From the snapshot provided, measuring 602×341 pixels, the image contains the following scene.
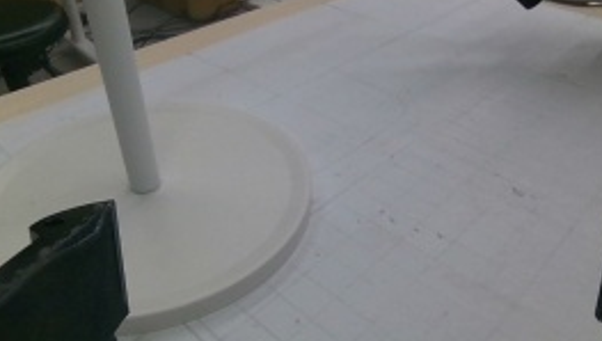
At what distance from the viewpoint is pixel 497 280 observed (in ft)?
0.882

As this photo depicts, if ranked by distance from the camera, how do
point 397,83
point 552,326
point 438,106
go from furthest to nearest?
point 397,83
point 438,106
point 552,326

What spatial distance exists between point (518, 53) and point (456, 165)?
0.225 meters

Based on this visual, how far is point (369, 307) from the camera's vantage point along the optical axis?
255 mm

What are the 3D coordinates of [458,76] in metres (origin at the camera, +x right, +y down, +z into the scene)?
(0.149, -0.088, 0.467)

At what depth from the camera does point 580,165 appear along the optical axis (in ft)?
1.161

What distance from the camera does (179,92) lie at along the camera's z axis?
44.5 centimetres

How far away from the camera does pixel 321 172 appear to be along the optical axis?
349 millimetres

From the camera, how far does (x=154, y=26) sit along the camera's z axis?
221.2 cm

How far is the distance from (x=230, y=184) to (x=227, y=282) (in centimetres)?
8.2

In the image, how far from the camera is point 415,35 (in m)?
0.549

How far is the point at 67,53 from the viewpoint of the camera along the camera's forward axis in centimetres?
196.5

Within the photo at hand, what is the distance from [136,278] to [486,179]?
0.235 m

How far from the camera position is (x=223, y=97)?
437 mm

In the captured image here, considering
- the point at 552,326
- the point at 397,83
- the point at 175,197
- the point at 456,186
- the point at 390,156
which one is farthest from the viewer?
the point at 397,83

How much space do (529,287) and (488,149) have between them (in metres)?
0.133

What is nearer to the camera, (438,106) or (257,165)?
(257,165)

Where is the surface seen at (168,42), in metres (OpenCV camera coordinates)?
(-0.140, -0.135, 0.537)

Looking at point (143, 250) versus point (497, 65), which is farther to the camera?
point (497, 65)

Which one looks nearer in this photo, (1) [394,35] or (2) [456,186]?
(2) [456,186]

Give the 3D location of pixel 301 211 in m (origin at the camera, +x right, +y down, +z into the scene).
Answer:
(0.000, 0.025, 0.300)

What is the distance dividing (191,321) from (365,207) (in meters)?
0.131

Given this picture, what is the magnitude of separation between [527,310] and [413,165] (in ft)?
0.436
